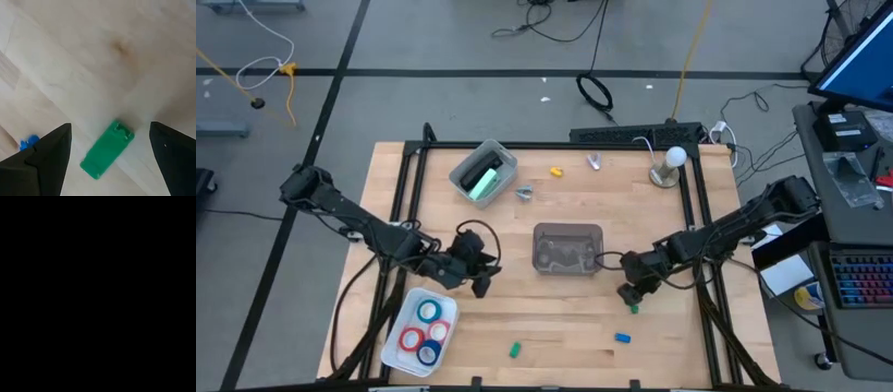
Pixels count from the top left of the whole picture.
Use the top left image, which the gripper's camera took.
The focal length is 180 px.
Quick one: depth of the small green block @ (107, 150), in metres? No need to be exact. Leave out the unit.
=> 0.12
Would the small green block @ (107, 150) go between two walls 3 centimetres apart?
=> yep
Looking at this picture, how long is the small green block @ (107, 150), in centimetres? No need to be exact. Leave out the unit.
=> 4
